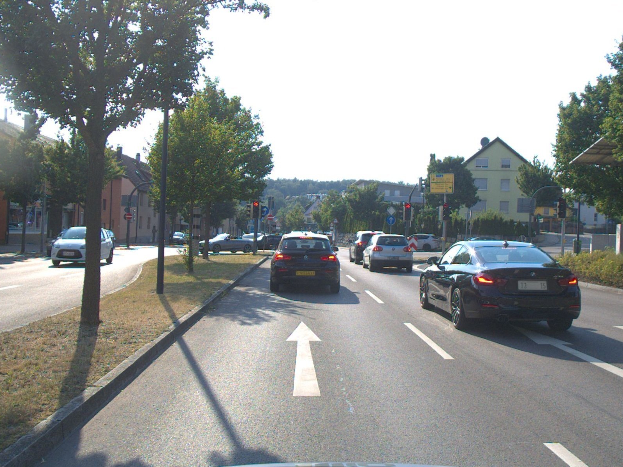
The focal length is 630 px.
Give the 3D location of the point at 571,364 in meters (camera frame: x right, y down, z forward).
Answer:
(3.07, 1.48, 7.43)

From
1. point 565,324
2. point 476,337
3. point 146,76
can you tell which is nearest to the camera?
point 146,76

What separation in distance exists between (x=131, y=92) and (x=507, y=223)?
65.5m

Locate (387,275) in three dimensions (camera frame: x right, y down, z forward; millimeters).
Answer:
(2776, 1457, 22885)

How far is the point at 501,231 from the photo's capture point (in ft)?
226

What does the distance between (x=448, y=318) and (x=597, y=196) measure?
1853 centimetres

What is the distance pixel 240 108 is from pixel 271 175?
10.7 ft

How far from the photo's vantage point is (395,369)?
708cm

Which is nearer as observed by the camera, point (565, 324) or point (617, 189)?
point (565, 324)

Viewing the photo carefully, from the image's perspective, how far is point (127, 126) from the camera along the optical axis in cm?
816

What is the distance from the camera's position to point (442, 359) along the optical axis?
7616 millimetres

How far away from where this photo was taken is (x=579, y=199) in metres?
26.9

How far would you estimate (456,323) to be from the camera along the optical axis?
417 inches

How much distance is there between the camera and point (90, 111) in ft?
25.0

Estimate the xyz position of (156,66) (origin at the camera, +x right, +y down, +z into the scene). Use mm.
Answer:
(-2130, -2184, 8623)

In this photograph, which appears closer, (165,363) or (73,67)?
(165,363)

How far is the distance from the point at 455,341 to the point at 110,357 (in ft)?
15.6

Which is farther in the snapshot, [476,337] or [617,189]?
[617,189]

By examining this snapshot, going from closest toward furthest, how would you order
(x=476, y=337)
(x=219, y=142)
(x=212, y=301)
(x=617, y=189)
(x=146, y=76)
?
1. (x=146, y=76)
2. (x=476, y=337)
3. (x=212, y=301)
4. (x=219, y=142)
5. (x=617, y=189)

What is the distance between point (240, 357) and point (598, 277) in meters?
15.5

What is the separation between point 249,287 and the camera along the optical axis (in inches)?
665

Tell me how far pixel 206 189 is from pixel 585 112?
16260 mm

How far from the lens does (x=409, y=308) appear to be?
500 inches
